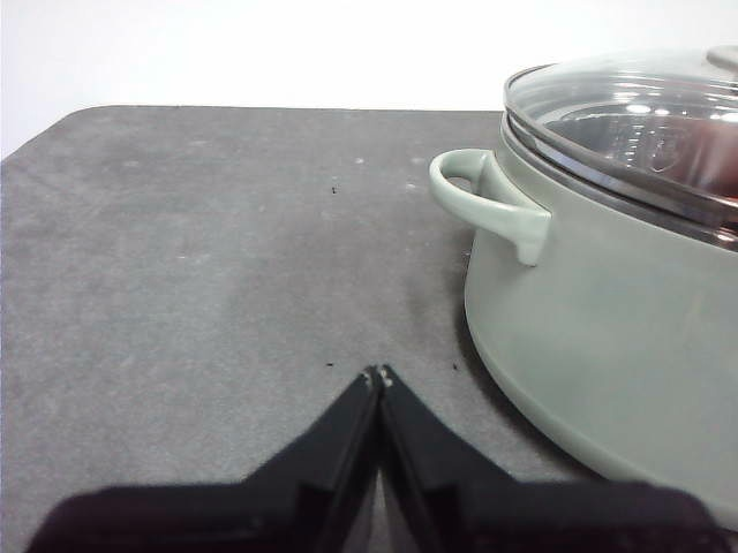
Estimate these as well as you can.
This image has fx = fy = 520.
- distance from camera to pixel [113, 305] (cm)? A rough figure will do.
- Approximately 34 centimeters.
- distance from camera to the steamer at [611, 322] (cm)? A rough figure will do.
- Approximately 19 centimeters.
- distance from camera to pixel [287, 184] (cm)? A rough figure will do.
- Approximately 52 centimeters.
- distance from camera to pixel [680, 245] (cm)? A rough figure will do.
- Approximately 17 centimeters.
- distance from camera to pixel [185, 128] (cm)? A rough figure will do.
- Approximately 65 centimeters.
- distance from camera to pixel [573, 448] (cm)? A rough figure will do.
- Approximately 23 centimeters.
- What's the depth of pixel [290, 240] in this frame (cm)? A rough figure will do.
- Approximately 42 centimeters.
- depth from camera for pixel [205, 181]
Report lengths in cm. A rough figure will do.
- Approximately 52 centimeters.
